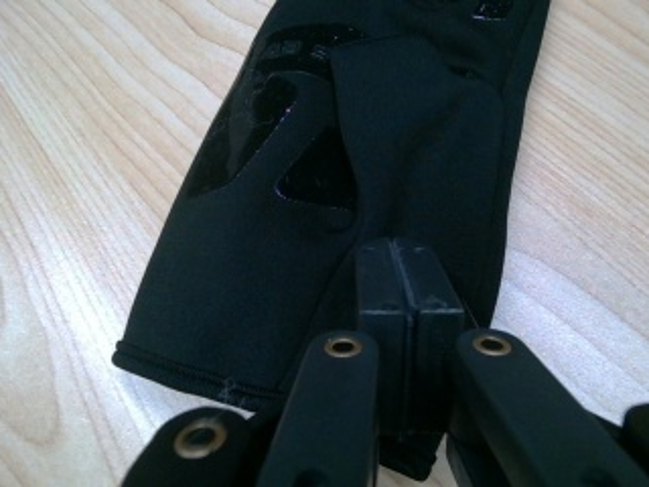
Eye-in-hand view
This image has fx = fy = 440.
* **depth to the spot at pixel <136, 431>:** 12 cm
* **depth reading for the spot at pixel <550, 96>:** 15 cm
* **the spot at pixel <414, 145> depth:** 13 cm
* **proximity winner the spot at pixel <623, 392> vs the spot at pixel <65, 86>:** The spot at pixel <623, 392>
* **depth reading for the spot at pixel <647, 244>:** 12 cm
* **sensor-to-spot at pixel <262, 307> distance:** 10 cm
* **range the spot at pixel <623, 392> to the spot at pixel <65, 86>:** 21 cm
